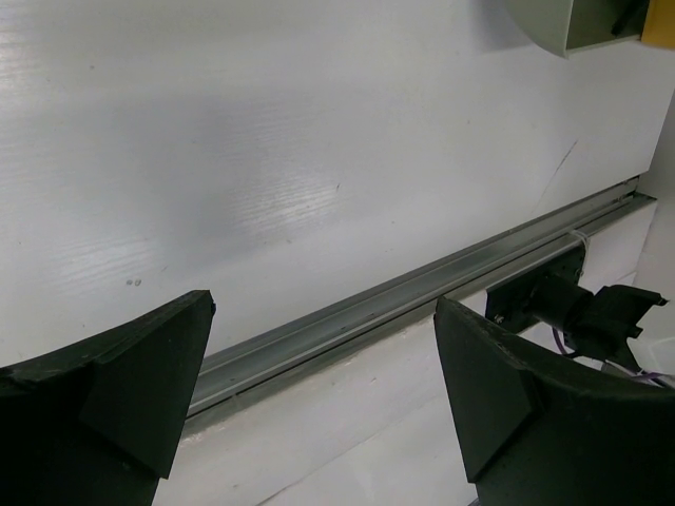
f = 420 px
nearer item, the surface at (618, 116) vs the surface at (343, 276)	the surface at (343, 276)
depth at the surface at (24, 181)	0.22m
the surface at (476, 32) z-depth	0.34m
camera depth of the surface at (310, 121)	0.30m
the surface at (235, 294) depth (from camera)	0.32m
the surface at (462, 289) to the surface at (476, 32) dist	0.27m
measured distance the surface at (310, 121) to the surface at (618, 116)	0.44m
